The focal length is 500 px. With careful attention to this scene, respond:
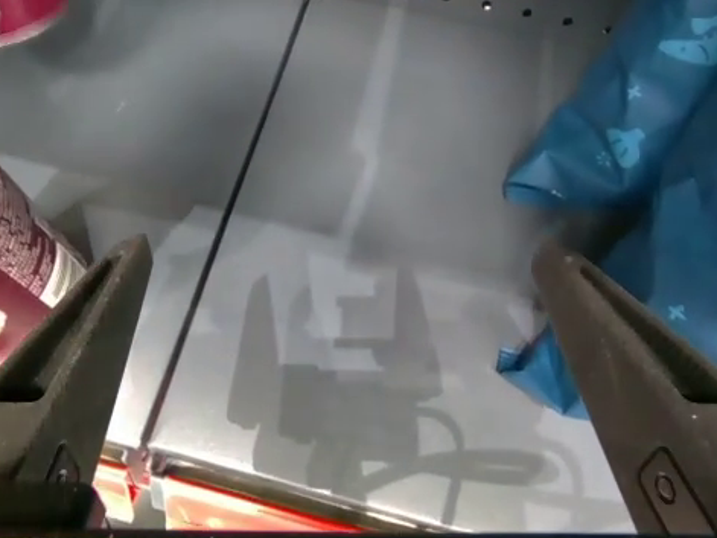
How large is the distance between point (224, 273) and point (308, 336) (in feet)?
0.19

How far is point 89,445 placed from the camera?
0.08 m

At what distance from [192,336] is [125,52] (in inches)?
8.25

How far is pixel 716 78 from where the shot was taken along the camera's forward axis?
0.680ft

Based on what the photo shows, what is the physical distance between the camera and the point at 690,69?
0.690ft

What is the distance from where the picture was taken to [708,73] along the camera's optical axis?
20.8cm

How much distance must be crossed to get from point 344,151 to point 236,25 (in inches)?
5.15

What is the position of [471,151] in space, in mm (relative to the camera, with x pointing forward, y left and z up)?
(317, -69, 73)

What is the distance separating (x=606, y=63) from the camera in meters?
0.24

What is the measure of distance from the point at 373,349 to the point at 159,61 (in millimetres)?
240

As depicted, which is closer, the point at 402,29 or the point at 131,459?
the point at 131,459

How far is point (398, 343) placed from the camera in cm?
25.8

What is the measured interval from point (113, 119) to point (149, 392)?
0.18 metres

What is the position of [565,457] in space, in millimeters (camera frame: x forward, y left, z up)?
(238, -94, -87)

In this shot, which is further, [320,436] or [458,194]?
[458,194]

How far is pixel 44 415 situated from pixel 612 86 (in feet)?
0.84

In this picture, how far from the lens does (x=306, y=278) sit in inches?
10.62

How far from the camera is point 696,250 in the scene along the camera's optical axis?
181 millimetres

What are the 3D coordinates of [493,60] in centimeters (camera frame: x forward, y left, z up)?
(34.0, -8.9, 13.9)

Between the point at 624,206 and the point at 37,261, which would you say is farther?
the point at 624,206

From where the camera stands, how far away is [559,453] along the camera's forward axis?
0.24 meters

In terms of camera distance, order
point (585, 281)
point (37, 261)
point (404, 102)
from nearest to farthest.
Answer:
point (585, 281), point (37, 261), point (404, 102)

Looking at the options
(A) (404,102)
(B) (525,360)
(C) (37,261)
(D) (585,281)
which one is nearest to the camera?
(D) (585,281)
